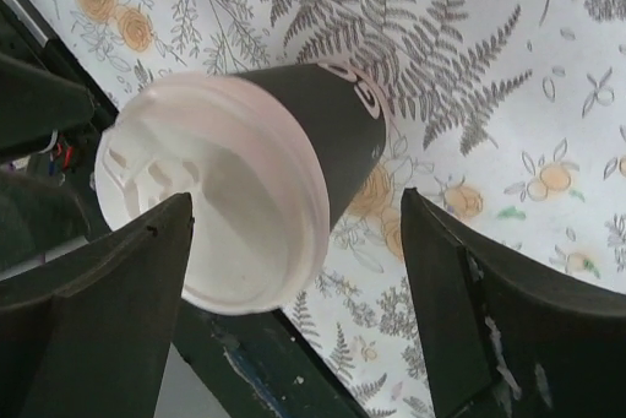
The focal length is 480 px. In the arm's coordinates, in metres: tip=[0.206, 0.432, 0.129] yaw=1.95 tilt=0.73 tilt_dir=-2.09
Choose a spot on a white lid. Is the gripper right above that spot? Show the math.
White lid: at (217, 140)
Going straight down, the gripper lands at: (296, 204)
Offset right in the picture: about -0.020 m
Offset up in the picture: about 0.021 m
Picture right, in the arm's axes = (cos(yaw), sin(yaw)) = (cos(1.95), sin(1.95)) = (-0.370, 0.929)
Picture up, in the arm's axes = (-sin(yaw), cos(yaw)) = (-0.929, -0.370)
Move = offset right * picture right + offset up * picture up = -0.020 * (-0.370, 0.929) + 0.021 * (-0.929, -0.370) = (-0.012, -0.026) m
New position = tip + move = (0.206, 0.432) + (-0.012, -0.026) = (0.194, 0.406) m
Length of the move = sqrt((-0.012)^2 + (-0.026)^2) = 0.029 m
Lined up (within 0.02 m)? 0.029 >= 0.02, so no
